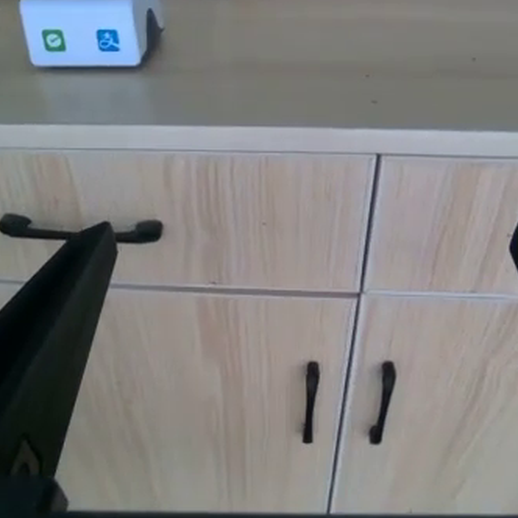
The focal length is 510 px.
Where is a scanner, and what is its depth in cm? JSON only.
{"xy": [88, 22], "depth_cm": 40.0}
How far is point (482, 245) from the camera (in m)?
0.398
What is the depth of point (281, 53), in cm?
44.9
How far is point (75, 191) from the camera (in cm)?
37.3
